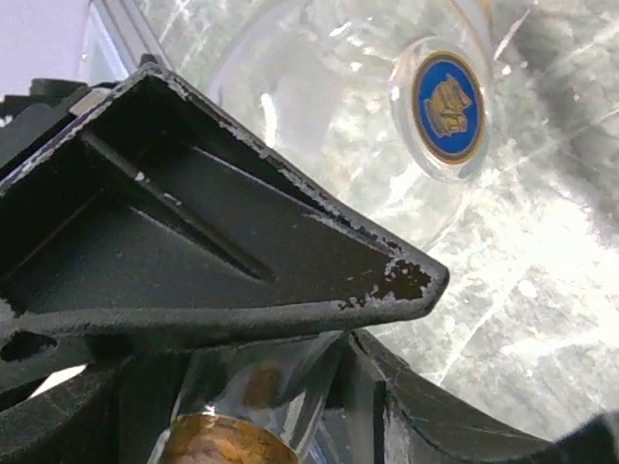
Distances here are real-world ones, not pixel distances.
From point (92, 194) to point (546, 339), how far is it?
8.01 inches

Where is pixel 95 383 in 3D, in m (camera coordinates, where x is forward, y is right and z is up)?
(0.096, -0.037, -0.026)

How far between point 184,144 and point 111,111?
18 millimetres

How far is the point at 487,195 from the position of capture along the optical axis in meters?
0.272

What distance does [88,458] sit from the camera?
0.265 ft

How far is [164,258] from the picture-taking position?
118 mm

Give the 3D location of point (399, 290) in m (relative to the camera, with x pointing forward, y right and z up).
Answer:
(0.115, 0.018, -0.012)

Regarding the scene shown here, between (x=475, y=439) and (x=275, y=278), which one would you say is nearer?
(x=475, y=439)

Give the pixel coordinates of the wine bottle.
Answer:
(331,67)

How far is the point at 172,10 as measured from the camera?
0.527m

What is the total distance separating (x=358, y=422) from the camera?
11.8 cm

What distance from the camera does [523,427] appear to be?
0.263m

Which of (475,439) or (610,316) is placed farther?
(610,316)

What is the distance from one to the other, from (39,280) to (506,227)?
0.208 m

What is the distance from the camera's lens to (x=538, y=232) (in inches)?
9.96

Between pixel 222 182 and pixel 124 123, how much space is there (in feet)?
0.081

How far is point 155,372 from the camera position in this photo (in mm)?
121

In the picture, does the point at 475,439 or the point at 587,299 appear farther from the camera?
the point at 587,299
